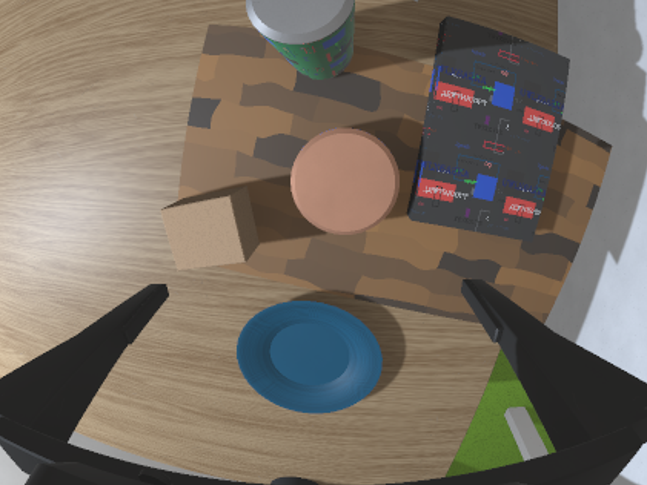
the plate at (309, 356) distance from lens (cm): 35.1
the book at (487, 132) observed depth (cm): 24.4
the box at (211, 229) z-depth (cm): 26.6
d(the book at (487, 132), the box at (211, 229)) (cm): 23.7
